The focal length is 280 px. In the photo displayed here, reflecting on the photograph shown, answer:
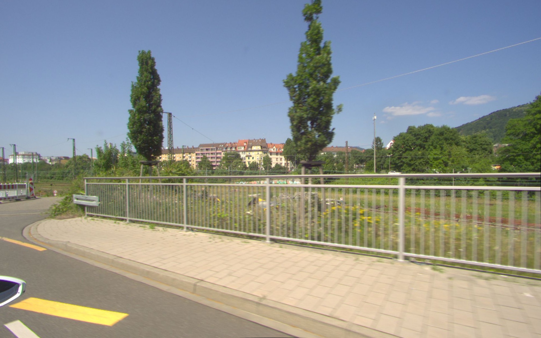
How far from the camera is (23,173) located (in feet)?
69.5

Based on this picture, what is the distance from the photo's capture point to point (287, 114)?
693 centimetres

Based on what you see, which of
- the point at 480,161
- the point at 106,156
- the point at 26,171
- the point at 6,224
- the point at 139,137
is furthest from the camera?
the point at 480,161

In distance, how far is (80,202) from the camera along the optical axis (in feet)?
31.3

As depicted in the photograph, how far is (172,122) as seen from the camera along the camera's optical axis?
39.7m

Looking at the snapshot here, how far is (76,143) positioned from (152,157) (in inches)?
2979

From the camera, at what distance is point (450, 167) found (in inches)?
2926

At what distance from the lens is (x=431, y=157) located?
248 ft

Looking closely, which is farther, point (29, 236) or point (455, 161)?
point (455, 161)

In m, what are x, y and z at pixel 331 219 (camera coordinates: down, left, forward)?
(1.10, -1.55, 7.05)

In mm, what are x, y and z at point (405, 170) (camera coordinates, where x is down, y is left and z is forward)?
(-1023, -38801, 79703)

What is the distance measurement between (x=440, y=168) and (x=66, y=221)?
84.7m

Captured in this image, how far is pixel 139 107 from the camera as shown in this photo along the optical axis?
10470mm

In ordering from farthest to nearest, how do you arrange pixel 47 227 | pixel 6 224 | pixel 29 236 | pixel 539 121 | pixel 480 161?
pixel 480 161
pixel 539 121
pixel 6 224
pixel 47 227
pixel 29 236

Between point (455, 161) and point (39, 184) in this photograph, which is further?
point (455, 161)

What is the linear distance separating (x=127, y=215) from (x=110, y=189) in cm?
99

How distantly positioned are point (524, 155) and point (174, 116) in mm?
76102

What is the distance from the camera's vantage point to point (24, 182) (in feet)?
62.6

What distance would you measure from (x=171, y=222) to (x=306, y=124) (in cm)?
463

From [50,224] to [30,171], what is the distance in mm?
18529

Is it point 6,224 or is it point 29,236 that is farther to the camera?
point 6,224

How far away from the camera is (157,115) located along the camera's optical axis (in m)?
11.2

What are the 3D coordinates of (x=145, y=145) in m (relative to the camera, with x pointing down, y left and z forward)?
(-1.07, 4.86, 10.74)
